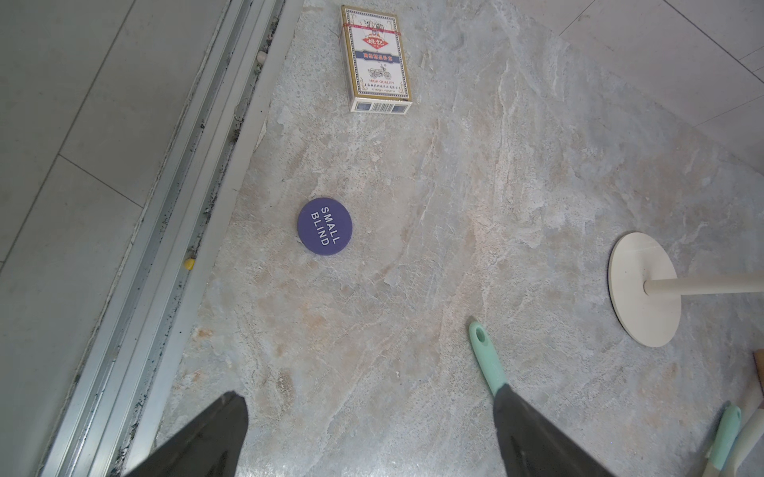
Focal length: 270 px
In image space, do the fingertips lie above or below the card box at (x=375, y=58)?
below
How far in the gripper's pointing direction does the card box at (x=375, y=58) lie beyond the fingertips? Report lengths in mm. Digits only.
241
